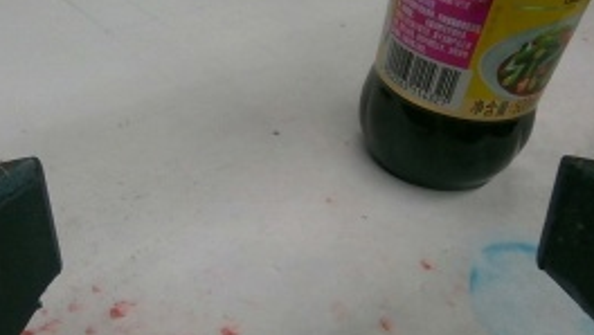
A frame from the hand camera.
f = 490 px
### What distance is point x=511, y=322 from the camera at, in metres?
0.147 metres.

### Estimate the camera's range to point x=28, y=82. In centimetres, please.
21.9 centimetres.

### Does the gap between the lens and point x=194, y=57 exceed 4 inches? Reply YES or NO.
YES.

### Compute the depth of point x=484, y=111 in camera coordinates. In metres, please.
0.168 metres.

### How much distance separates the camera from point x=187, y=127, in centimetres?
20.5 centimetres.

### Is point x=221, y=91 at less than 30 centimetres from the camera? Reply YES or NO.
YES.

